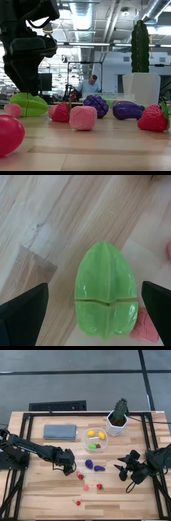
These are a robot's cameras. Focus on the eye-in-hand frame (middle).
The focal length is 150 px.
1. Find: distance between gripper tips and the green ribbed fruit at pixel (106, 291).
0.9 centimeters.
